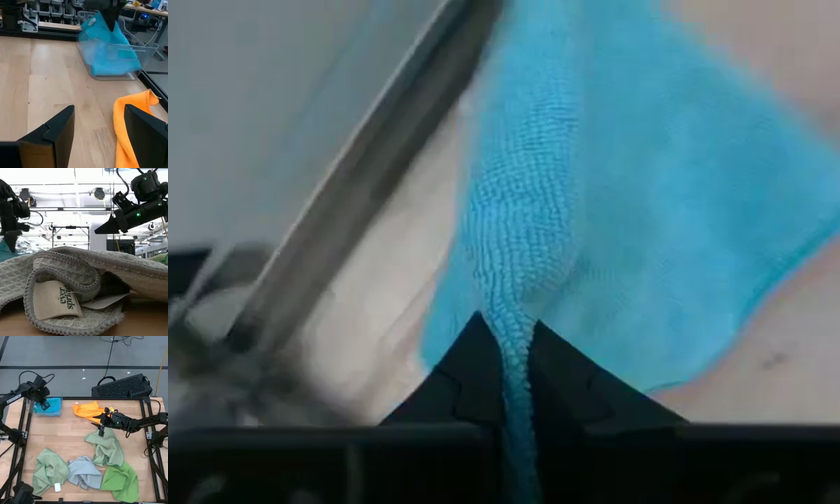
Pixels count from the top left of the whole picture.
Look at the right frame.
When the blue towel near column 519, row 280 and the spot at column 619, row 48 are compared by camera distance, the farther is the spot at column 619, row 48.
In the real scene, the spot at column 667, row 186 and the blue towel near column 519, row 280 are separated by 10 centimetres, point to point.
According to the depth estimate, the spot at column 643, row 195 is 18 centimetres from the camera.
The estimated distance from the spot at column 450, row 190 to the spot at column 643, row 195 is 8 centimetres.
